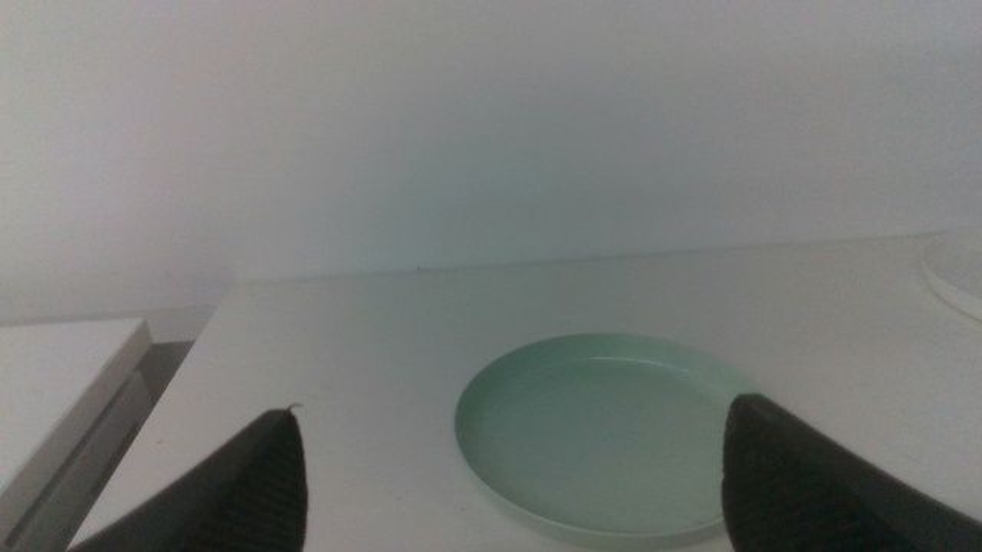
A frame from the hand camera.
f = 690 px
1. I'm aiming for the green bowl located at [605, 437]: left or right from here?
right
